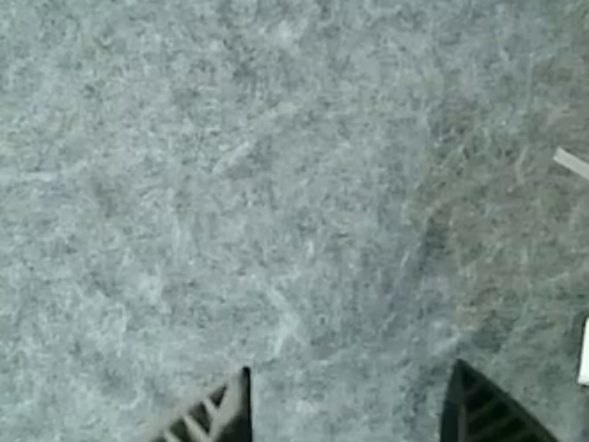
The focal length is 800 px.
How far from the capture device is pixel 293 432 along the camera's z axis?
19.6 centimetres

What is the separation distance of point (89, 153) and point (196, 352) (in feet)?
0.201

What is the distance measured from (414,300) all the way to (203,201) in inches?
2.40

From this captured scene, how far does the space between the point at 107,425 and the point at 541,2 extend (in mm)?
155

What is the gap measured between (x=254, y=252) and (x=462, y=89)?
6.8 cm

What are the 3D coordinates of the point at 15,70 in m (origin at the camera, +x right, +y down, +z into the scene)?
(-0.076, -0.041, 0.230)

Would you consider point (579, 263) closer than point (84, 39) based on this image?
Yes

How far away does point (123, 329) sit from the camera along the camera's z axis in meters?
0.209

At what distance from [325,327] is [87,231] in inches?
2.70

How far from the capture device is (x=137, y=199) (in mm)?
216

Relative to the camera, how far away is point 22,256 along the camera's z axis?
0.715ft

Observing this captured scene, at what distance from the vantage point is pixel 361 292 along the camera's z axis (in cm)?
20.0

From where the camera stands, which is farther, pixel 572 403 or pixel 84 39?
pixel 84 39

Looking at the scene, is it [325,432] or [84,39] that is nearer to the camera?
[325,432]

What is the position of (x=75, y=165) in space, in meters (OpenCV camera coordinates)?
(-0.058, -0.014, 0.221)

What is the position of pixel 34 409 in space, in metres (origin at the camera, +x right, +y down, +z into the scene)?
(-0.068, 0.049, 0.209)

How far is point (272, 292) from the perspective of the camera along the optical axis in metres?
0.204

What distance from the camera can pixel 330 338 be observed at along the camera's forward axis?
0.199m

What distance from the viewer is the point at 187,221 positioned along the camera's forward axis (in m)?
0.212

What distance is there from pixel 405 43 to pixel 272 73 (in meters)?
0.036

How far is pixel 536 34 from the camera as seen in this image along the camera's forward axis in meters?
0.207
